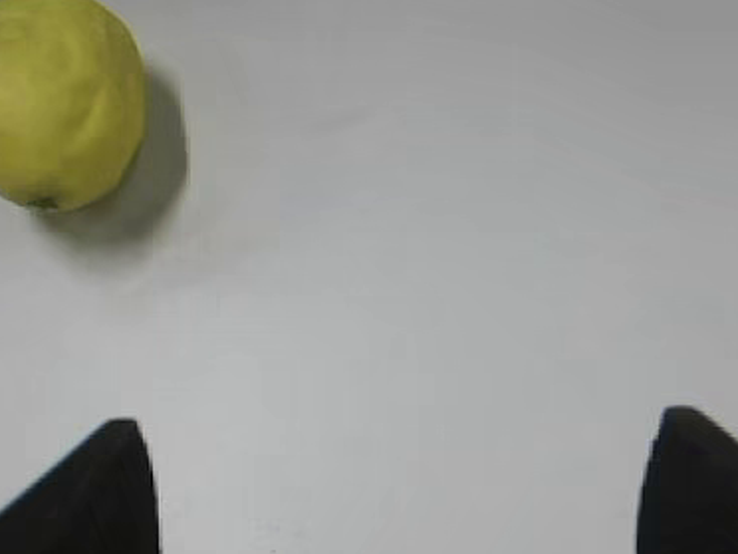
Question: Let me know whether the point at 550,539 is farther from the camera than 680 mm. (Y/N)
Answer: N

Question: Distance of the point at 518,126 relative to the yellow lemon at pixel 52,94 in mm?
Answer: around 170 mm

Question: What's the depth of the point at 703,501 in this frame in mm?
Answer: around 102 mm

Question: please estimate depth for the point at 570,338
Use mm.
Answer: around 337 mm

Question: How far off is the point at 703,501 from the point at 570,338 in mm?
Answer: around 238 mm

